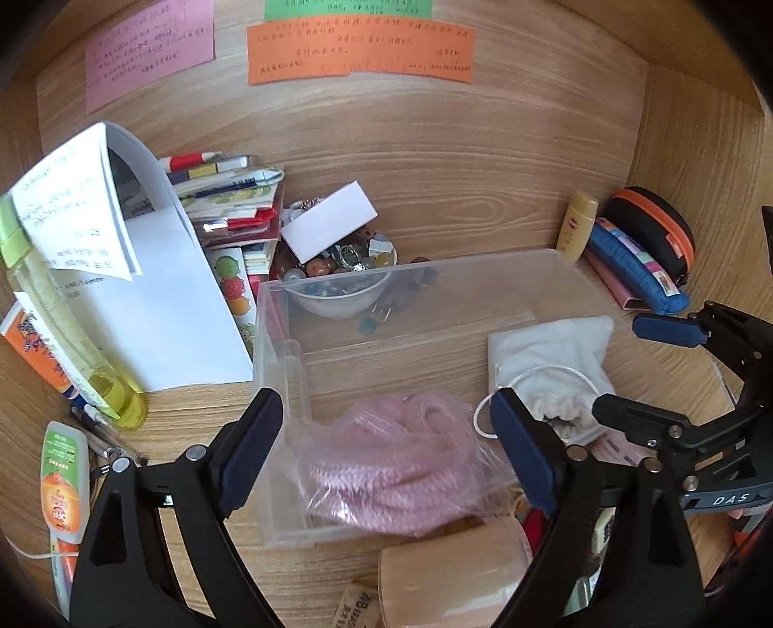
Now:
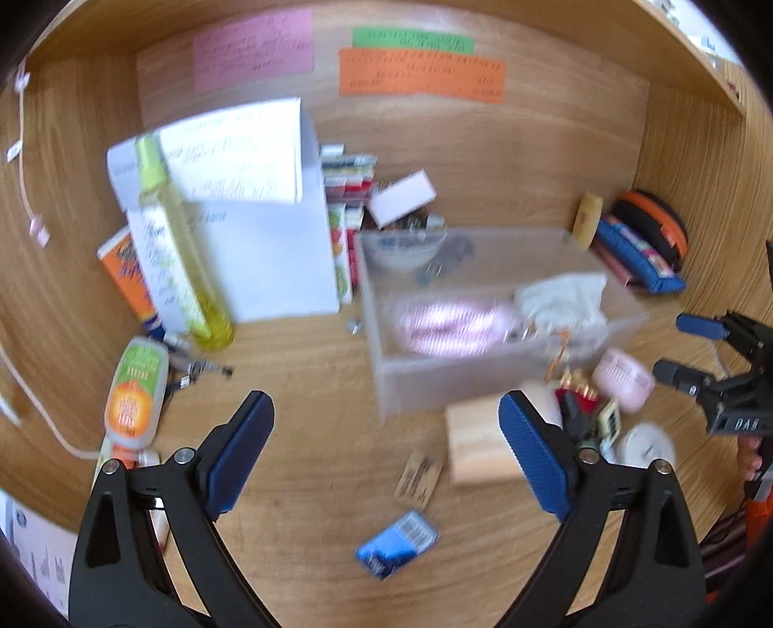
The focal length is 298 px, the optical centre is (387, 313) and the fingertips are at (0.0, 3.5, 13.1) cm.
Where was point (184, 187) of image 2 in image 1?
[45, 254]
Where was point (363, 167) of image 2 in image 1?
[264, 189]
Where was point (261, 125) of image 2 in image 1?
[74, 173]
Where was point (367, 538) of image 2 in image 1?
out of view
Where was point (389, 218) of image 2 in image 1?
[312, 252]
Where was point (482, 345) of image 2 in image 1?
[420, 515]
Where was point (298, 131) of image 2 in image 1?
[111, 178]
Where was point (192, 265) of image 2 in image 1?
[80, 339]
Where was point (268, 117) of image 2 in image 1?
[77, 160]
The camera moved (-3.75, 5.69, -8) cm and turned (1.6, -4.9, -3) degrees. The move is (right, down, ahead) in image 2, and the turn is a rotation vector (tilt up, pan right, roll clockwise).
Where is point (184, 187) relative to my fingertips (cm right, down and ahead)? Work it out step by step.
In image 1: (45, 254)
Lens distortion: too large to triangulate
Depth: about 18.1 cm
Right of the camera: about -16.2 cm
Down from the camera: about -10.1 cm
From the fingertips = (right, down, depth) - fingertips = (-16.2, -10.1, 18.1) - (0.0, 3.5, 13.1) = (-16.2, -13.6, 5.0) cm
Between the fingers? no
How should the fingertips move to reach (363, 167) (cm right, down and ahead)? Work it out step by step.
In image 1: (264, 189)
Lens distortion: too large to triangulate
Depth: about 25.9 cm
Right of the camera: about -2.3 cm
Down from the camera: about -13.9 cm
From the fingertips = (right, down, depth) - fingertips = (-2.3, -13.9, 25.9) - (0.0, 3.5, 13.1) = (-2.3, -17.4, 12.8) cm
Between the fingers? no
